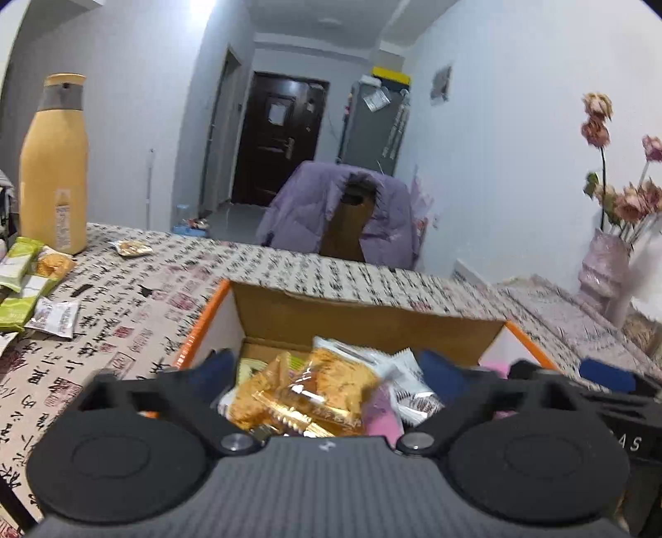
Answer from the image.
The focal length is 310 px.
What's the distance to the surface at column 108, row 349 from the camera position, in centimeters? It's roughly 24.3 cm from the lens.
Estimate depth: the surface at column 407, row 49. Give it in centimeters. Its depth is about 279.4 cm.
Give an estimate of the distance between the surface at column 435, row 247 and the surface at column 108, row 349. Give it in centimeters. That's roughly 184.8 cm.
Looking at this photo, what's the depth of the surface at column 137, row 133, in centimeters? Approximately 209.5 cm.
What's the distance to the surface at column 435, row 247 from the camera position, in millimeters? That's 1848 mm.
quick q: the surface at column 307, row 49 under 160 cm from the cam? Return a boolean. false
